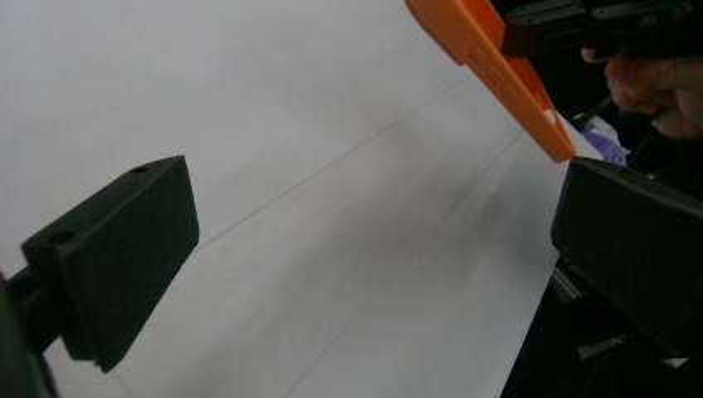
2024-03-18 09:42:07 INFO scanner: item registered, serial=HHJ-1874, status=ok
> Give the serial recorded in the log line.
The serial recorded is HHJ-1874.
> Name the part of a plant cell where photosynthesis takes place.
The chloroplast
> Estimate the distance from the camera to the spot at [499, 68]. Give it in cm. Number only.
15.2
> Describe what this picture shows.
Two dark gripper jaws frame a pale, creased surface, with an orange object held by a dark tool at the upper right and part of a person's hand beside it.
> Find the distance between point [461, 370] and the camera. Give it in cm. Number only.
24.1
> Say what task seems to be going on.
An orange object seems to be being handled over a pale work surface, with a second dark gripper or tool holding it.
